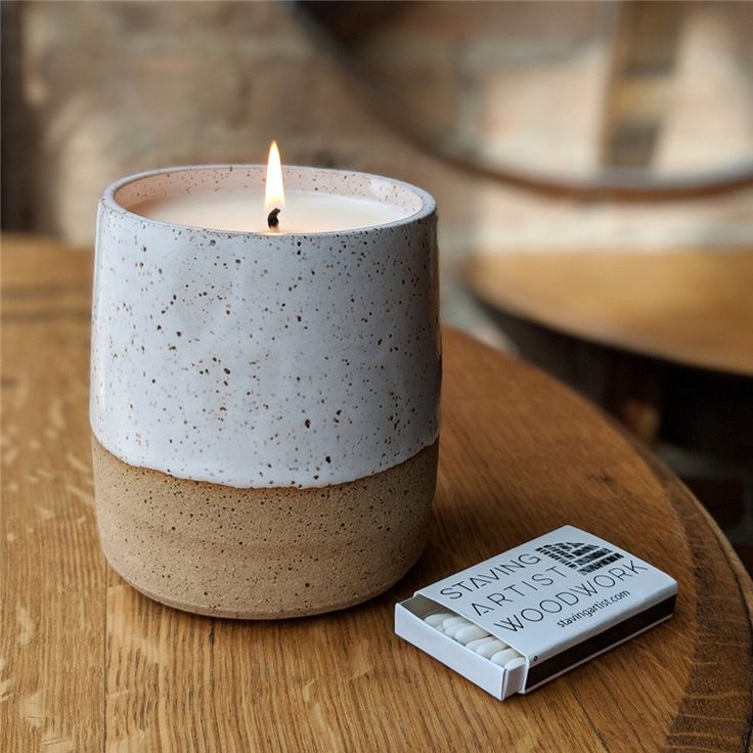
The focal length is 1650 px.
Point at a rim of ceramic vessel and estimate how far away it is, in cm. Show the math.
Location: (254, 233)
Opposite edges: (103, 193), (435, 203)
Size in pixels = sqrt((435 - 103)^2 + (203 - 193)^2) = 332 px
Real size ≈ 8.2 cm
Depth = focal length * real size / size in pixels = 1650 * 8.2 / 332 = 40.8 cm
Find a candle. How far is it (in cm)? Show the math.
Location: (265, 384)
Opposite edges: (262, 617), (271, 160)
Size in pixels = sqrt((271 - 262)^2 + (617 - 160)^2) = 457 px
Real size ≈ 11.0 cm
Depth = focal length * real size / size in pixels = 1650 * 11.0 / 457 = 39.7 cm
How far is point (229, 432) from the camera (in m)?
0.391
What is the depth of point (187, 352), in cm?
38.6
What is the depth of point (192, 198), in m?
0.436
